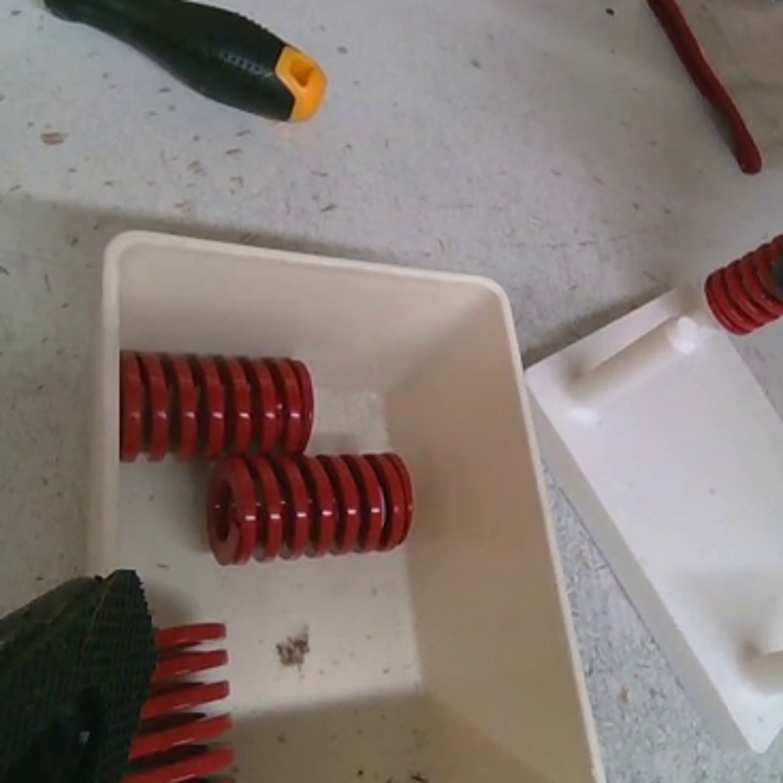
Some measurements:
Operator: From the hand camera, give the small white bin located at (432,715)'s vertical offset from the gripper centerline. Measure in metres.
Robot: Down 0.135 m
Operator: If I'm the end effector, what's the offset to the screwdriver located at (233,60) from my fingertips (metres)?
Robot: Left 0.096 m, up 0.033 m, forward 0.230 m
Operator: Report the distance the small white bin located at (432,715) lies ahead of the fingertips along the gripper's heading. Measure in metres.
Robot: Around 0.100 m
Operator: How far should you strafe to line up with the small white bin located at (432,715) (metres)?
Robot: Left 0.022 m
